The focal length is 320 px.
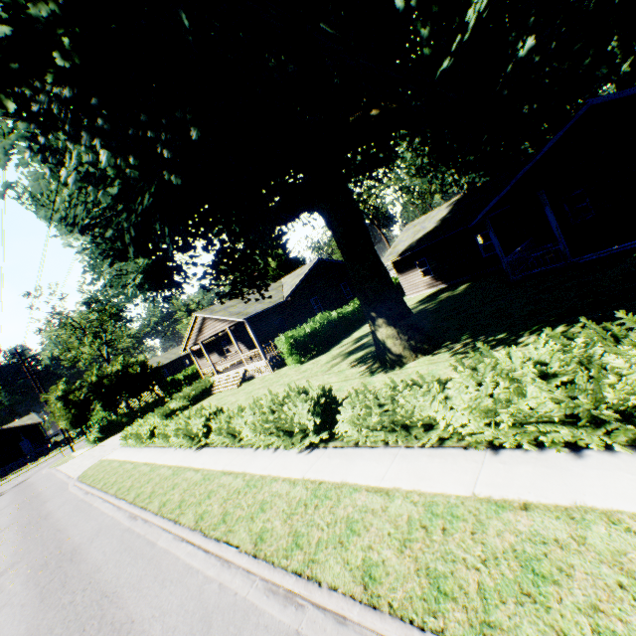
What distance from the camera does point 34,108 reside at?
5816 mm

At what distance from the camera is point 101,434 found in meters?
31.4

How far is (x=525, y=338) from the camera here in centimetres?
936

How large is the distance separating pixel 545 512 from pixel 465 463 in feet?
4.94

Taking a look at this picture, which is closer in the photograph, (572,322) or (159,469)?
(572,322)

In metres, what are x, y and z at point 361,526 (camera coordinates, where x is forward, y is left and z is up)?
(5.26, -0.72, -3.44)

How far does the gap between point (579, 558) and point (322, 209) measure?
11.5 meters

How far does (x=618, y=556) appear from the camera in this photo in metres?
3.27

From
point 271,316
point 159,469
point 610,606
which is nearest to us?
point 610,606

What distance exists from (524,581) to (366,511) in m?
2.57

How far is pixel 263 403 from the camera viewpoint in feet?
37.1

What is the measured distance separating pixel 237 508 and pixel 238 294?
873 cm

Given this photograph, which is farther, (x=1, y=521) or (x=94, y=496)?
(x=1, y=521)

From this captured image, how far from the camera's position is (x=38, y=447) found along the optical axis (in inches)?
2060

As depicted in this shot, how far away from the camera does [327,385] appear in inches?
557

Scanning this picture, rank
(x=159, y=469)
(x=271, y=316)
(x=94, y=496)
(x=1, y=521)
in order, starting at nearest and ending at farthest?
(x=159, y=469)
(x=94, y=496)
(x=1, y=521)
(x=271, y=316)

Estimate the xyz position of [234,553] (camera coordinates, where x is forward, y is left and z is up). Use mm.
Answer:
(6105, 1612, -4512)

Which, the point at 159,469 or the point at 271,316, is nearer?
the point at 159,469

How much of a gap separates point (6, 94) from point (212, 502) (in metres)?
10.6

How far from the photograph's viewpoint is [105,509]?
40.0 ft

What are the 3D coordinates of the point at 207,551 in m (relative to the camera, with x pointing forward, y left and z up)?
(6.77, 2.36, -4.96)

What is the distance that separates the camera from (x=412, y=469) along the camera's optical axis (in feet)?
19.7

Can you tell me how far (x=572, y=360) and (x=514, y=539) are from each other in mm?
2692
